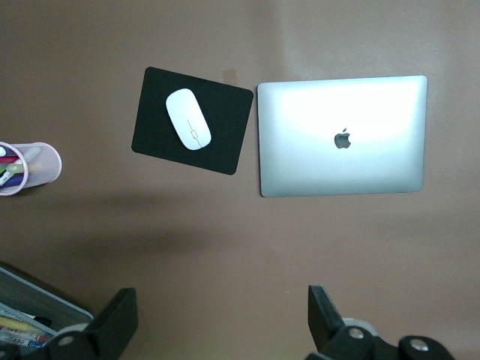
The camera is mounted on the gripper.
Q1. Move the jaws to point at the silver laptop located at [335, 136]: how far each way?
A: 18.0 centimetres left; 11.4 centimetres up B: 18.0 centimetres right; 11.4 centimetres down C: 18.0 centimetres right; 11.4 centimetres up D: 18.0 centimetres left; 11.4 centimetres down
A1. C: 18.0 centimetres right; 11.4 centimetres up

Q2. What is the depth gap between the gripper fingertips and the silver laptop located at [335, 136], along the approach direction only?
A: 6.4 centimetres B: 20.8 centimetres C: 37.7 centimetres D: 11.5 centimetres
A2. C: 37.7 centimetres

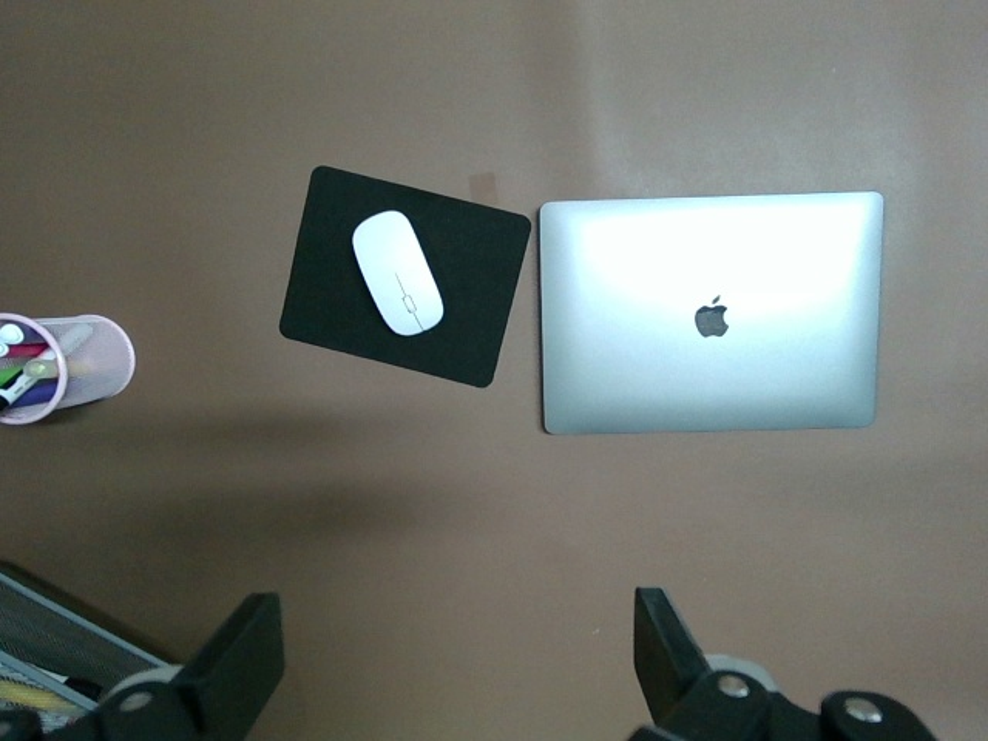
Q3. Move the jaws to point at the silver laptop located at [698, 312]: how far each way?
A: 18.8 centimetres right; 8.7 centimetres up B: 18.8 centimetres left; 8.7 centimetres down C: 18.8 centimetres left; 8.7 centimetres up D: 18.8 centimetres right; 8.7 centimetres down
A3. A: 18.8 centimetres right; 8.7 centimetres up

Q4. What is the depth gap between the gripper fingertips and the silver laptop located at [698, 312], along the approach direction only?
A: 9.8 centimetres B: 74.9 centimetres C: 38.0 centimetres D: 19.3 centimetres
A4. C: 38.0 centimetres

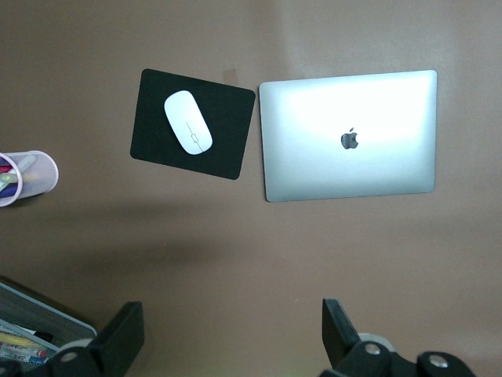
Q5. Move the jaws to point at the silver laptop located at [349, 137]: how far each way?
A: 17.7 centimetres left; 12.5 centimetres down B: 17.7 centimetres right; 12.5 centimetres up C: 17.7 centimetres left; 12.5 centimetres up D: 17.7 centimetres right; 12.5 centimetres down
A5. B: 17.7 centimetres right; 12.5 centimetres up

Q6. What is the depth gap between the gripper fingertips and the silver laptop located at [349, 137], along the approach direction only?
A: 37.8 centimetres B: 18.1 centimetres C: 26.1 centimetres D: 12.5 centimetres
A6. A: 37.8 centimetres

